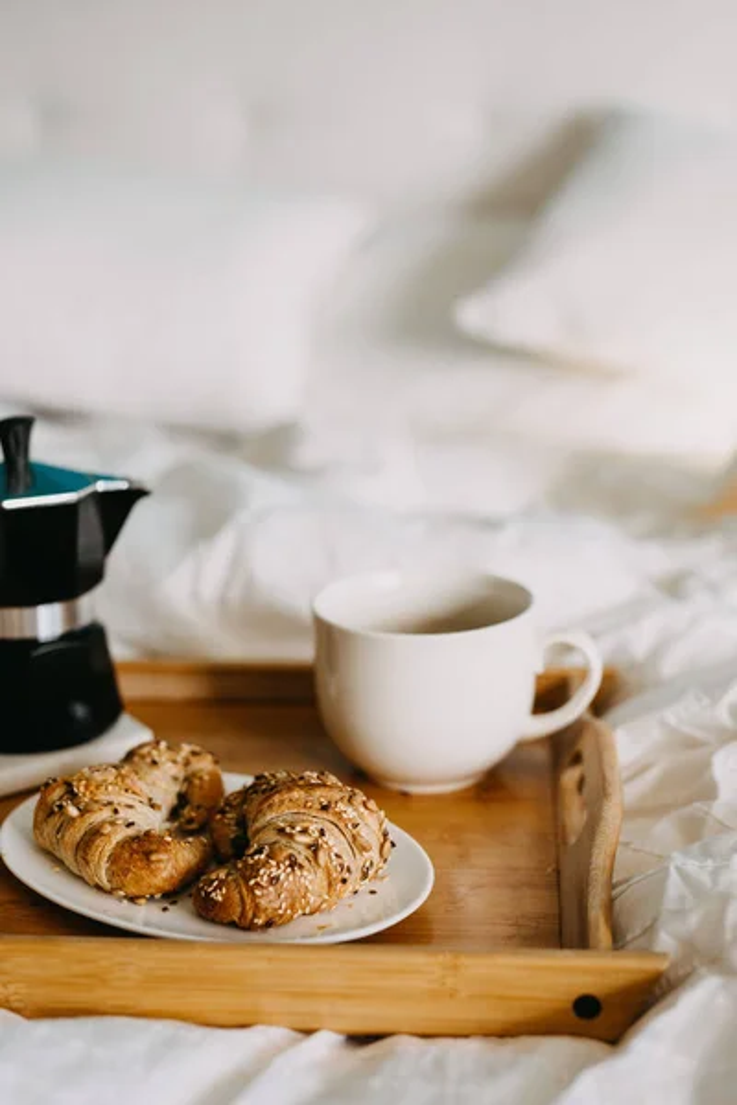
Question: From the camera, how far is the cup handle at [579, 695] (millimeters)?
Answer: approx. 939 millimetres

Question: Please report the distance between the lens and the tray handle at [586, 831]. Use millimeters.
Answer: approx. 854 millimetres

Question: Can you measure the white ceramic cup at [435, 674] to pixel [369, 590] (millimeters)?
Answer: approx. 87 millimetres

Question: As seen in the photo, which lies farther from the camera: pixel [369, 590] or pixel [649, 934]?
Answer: pixel [369, 590]

